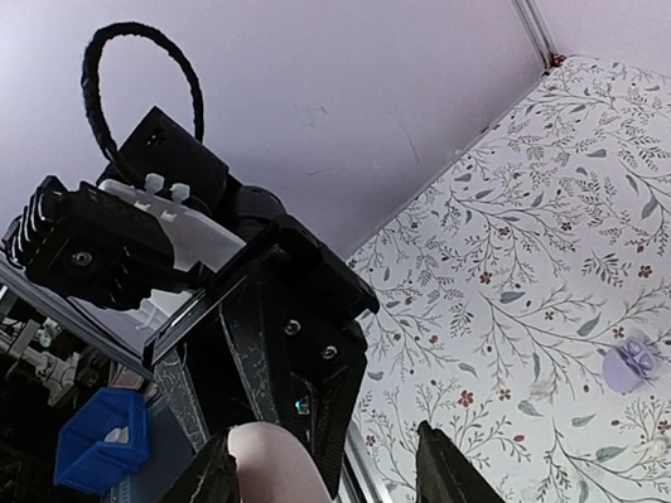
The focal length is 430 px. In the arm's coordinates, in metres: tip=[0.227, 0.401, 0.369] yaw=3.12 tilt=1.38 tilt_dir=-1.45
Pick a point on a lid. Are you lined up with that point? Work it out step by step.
Lid: at (281, 479)
Where the gripper would land if it went straight down: below the image
Gap right in the image ~ -0.019 m
Gap up in the image ~ -0.002 m
Image right, in the arm's axes = (cos(yaw), sin(yaw)) = (cos(3.12), sin(3.12)) = (-1.000, 0.022)
Image up, in the arm's axes = (-sin(yaw), cos(yaw)) = (-0.022, -1.000)
Move = gap right * image right + gap up * image up = -0.019 * (-1.000, 0.022) + (-0.002) * (-0.022, -1.000) = (0.019, 0.002) m
Goal = tip + move = (0.227, 0.401) + (0.019, 0.002) = (0.246, 0.403) m
Distance to move = sqrt(0.019**2 + 0.002**2) = 0.019 m
Lined up (within 0.02 m)? 0.019 < 0.02, so yes
